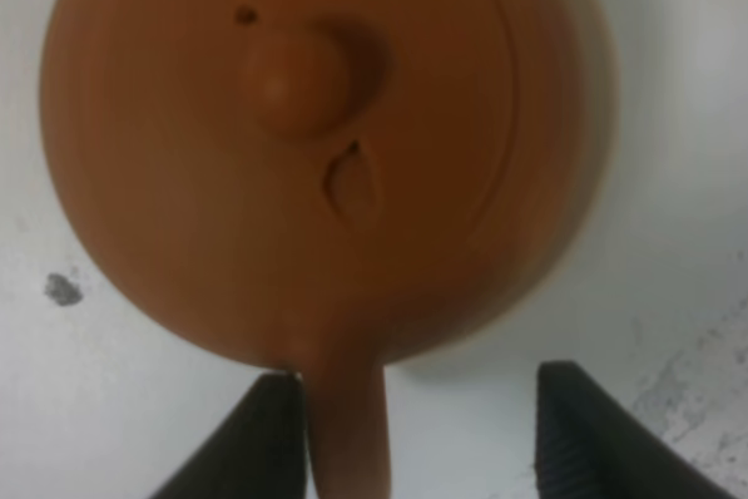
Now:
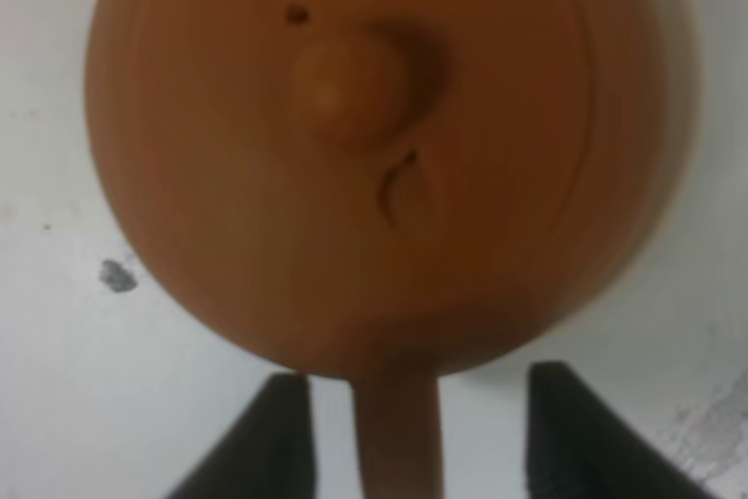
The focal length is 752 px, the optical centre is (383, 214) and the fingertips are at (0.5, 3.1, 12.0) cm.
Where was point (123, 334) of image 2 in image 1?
[70, 347]
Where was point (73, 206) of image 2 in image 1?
[17, 220]
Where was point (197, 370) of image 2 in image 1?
[148, 380]
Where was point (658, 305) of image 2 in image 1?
[585, 301]
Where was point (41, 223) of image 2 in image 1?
out of view
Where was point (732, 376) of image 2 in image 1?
[657, 367]
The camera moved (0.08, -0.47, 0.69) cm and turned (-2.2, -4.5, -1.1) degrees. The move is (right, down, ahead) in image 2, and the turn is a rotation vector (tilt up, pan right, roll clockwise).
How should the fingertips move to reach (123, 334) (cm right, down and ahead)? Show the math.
Match in image 1: (70, 347)
Lens distortion: small
Without the rotation = (70, 347) rotated by (2.2, 4.5, 1.1) degrees = (137, 309)
Parallax in y = 309 - 334 = -25 px
Pixels from centre = 309 - 214 = 95 px
Depth = (focal length * move down - pixels from centre * move ahead) / parallax = (752 * (-0.47) - 95 * 0.69) / (-25) = (-353.44 - 65.55) / (-25) = -418.99 / (-25) = 16.8 cm
Right of the camera = (x - centre x) * depth / focal length = (123 - 383) * 16.8 / 752 = -5.8 cm
Down from the camera = (y - centre y) * depth / focal length = (334 - 214) * 16.8 / 752 = 2.7 cm
Offset = (right, down, depth) - fingertips = (-5.8, 2.7, 16.8) - (0.5, 3.1, 12.0) = (-6.3, -0.4, 4.8) cm
Between the fingers? no
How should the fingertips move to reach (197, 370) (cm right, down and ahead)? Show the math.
Match in image 1: (148, 380)
Lens distortion: small
Without the rotation = (148, 380) rotated by (2.2, 4.5, 1.1) degrees = (210, 343)
Parallax in y = 343 - 370 = -27 px
Pixels from centre = 343 - 214 = 129 px
Depth = (focal length * move down - pixels from centre * move ahead) / parallax = (752 * (-0.47) - 129 * 0.69) / (-27) = (-353.44 - 89.01) / (-27) = -442.45 / (-27) = 16.4 cm
Right of the camera = (x - centre x) * depth / focal length = (197 - 383) * 16.4 / 752 = -4.1 cm
Down from the camera = (y - centre y) * depth / focal length = (370 - 214) * 16.4 / 752 = 3.4 cm
Offset = (right, down, depth) - fingertips = (-4.1, 3.4, 16.4) - (0.5, 3.1, 12.0) = (-4.6, 0.3, 4.4) cm
Between the fingers? no
